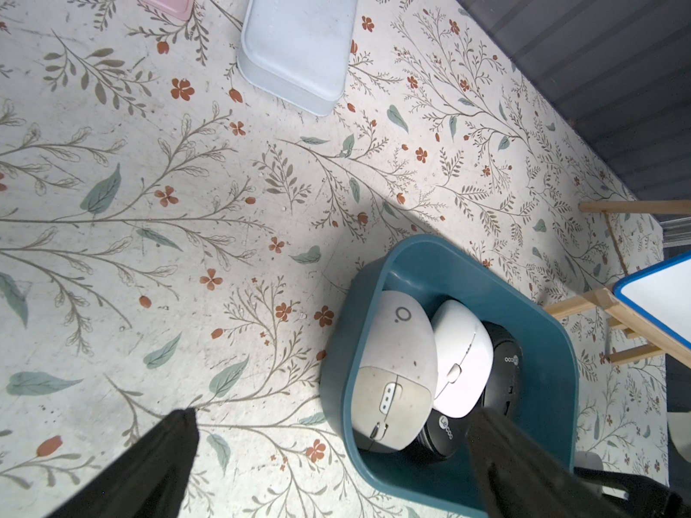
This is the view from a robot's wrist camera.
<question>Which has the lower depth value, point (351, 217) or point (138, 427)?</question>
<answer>Point (138, 427).</answer>
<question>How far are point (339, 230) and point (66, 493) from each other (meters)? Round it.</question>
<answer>0.24 m.</answer>
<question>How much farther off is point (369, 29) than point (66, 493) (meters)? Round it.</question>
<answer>0.16 m.</answer>
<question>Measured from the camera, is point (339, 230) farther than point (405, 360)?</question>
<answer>Yes.</answer>
